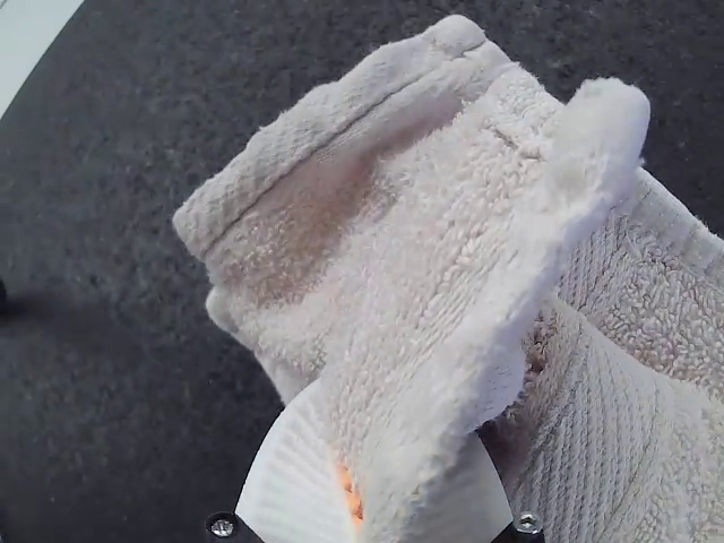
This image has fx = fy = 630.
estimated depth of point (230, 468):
7.4 inches.
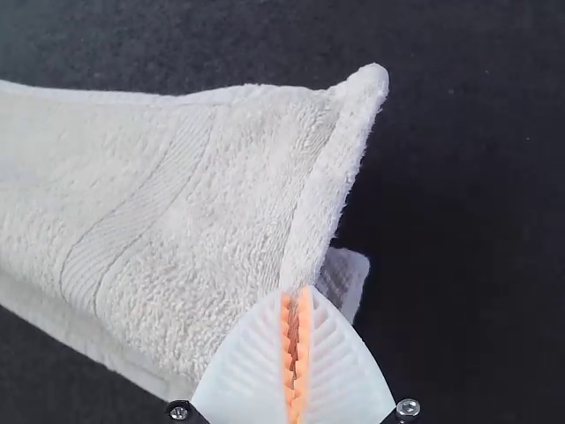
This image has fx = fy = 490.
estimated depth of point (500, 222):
7.0 inches.
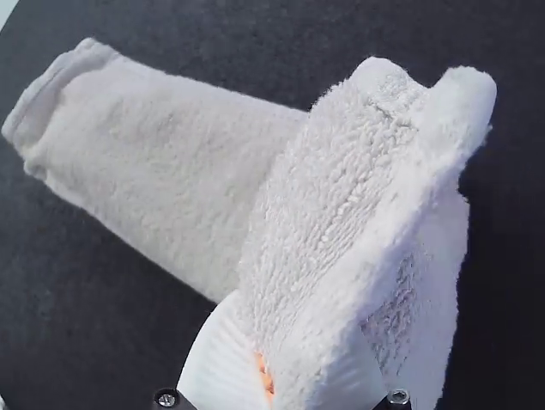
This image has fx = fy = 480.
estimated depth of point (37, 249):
12.4 inches.
